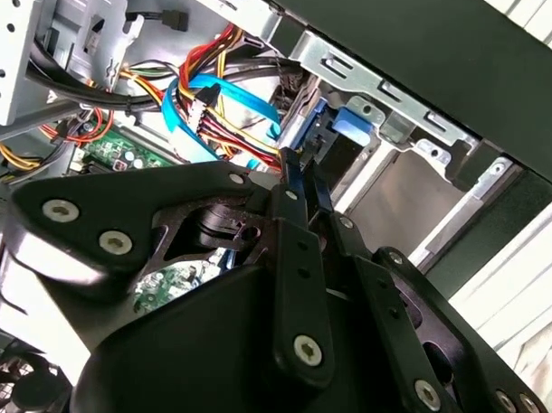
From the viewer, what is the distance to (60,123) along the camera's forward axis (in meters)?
0.273

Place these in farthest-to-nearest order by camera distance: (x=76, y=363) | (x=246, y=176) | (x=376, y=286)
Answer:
1. (x=246, y=176)
2. (x=376, y=286)
3. (x=76, y=363)

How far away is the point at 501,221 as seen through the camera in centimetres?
14.9

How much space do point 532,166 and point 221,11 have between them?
13.3 cm

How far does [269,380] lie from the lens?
0.063m

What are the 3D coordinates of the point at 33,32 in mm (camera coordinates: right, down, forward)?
(-100, -72, 144)

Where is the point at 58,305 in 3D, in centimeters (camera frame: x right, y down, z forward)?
(-4.0, 1.8, 6.6)

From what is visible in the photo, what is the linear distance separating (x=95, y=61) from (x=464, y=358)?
0.268 metres

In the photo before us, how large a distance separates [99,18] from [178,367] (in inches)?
9.76

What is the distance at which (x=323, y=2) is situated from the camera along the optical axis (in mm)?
119

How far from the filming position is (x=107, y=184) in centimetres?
8.3

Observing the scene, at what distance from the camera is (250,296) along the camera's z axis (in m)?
0.081

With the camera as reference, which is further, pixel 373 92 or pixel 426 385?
pixel 373 92

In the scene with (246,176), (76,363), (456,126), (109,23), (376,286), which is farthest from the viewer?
(109,23)

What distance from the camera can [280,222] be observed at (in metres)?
0.098

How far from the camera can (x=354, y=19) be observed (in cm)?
12.1

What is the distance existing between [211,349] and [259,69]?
19.7cm

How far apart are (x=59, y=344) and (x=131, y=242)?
0.91 inches

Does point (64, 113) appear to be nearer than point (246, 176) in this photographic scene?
No

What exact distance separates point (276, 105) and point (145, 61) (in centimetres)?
10.8

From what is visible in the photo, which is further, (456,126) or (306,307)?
(456,126)

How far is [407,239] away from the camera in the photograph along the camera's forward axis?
0.196 metres

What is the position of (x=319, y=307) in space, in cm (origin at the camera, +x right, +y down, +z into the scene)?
(0.9, 2.1, 7.6)
